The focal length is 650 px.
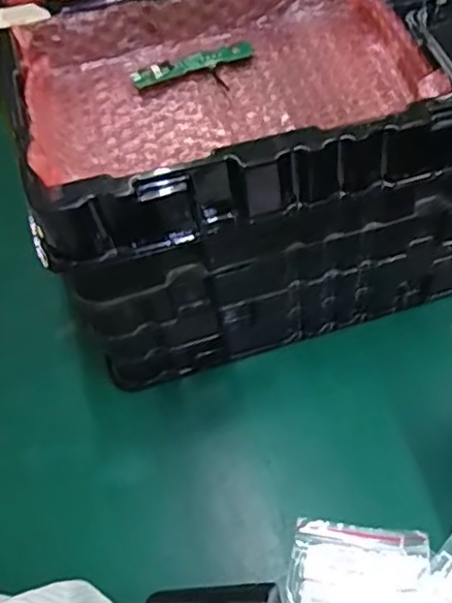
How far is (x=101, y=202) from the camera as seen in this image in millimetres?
334

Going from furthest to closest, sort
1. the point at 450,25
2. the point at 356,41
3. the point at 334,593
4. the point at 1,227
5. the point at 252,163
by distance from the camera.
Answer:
the point at 1,227
the point at 450,25
the point at 356,41
the point at 334,593
the point at 252,163

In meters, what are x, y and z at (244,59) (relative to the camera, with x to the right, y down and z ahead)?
(0.014, -0.153, 0.431)

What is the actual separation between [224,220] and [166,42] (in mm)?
161

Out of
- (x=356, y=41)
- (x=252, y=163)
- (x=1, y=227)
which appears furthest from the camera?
(x=1, y=227)

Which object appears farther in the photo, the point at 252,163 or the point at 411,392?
the point at 411,392

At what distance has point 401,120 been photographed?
1.107ft

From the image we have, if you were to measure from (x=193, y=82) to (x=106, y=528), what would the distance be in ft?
0.965

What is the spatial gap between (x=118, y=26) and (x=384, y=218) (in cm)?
20.7

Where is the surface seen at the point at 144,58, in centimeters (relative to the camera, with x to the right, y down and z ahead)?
(-5.0, -15.9, 45.8)

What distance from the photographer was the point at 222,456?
1.468 ft

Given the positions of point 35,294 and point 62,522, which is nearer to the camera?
point 62,522

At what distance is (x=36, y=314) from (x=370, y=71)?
29.9 cm

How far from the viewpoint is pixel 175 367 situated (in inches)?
18.46

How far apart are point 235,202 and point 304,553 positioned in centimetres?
21.8

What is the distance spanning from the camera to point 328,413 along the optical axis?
0.466 metres

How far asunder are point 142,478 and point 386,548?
169 mm

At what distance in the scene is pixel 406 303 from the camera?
48.5 centimetres

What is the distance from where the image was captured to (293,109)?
0.404 metres

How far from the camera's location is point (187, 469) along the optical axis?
44.7cm

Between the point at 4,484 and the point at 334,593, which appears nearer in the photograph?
the point at 334,593

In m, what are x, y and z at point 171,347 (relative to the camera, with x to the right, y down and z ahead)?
(-0.035, 0.032, 0.450)

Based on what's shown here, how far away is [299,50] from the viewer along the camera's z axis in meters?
0.432
